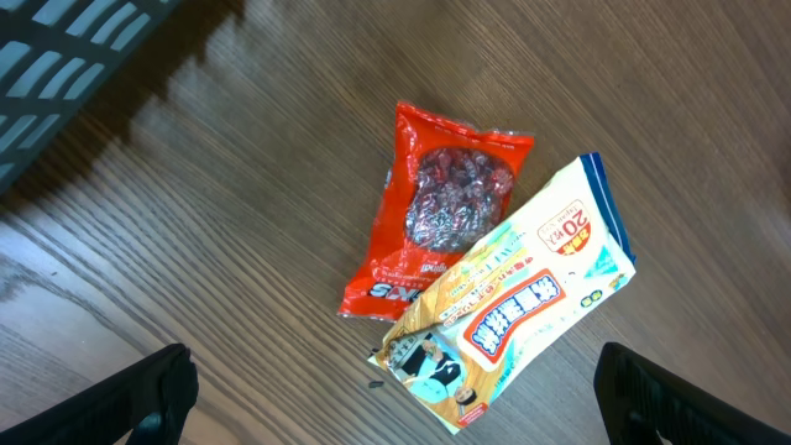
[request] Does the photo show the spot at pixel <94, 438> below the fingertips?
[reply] Yes.
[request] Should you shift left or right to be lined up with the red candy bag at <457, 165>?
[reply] Right.
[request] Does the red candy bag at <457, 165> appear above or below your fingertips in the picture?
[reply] Above.
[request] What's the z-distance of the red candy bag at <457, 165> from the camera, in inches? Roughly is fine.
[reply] Approx. 11 inches.
